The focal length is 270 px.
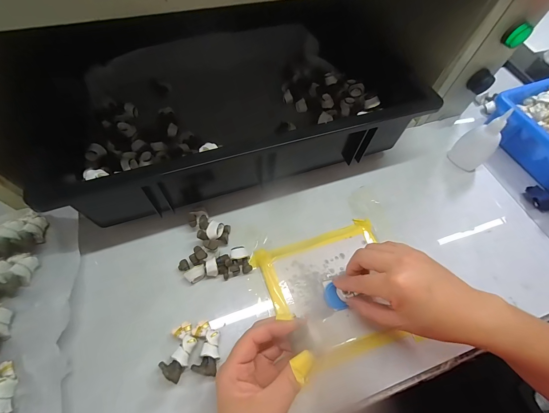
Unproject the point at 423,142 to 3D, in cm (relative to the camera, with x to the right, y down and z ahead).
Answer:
(23.5, -10.1, 42.2)

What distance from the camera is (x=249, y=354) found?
0.735 feet

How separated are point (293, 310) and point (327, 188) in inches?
6.65

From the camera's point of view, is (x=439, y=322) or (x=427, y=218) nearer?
(x=439, y=322)

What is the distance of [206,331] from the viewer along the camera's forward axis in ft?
0.87

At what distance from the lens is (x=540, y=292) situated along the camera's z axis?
31.9 centimetres

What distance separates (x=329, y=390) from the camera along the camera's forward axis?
265 mm

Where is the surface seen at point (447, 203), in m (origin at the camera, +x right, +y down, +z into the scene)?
(0.246, -0.005, 0.380)

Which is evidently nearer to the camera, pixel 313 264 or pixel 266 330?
pixel 266 330

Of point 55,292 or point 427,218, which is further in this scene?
point 427,218

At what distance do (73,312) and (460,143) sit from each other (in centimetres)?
53.2

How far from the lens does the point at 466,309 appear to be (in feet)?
0.75

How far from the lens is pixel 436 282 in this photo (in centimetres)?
24.6

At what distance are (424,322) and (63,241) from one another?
38.6 cm

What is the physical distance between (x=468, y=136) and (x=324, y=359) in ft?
1.18

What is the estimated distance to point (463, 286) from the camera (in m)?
0.24

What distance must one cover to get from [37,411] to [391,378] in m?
0.31

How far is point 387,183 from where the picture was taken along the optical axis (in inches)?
15.13

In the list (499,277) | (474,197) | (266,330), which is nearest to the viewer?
(266,330)

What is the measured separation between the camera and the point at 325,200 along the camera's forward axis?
1.201 feet

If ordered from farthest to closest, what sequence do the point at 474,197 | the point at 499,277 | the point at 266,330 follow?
the point at 474,197 > the point at 499,277 > the point at 266,330

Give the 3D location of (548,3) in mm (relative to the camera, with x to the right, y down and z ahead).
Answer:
(319, -235, 311)

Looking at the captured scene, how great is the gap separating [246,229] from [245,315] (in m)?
0.10
